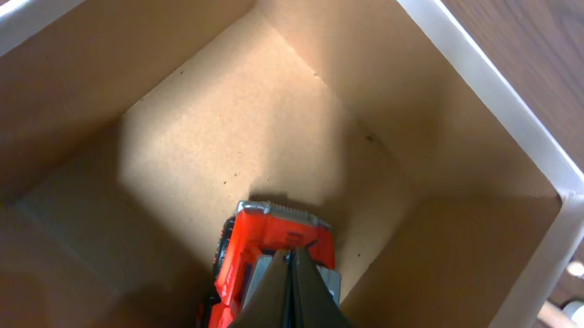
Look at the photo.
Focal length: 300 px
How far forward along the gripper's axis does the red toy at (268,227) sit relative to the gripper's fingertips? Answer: 44 millimeters
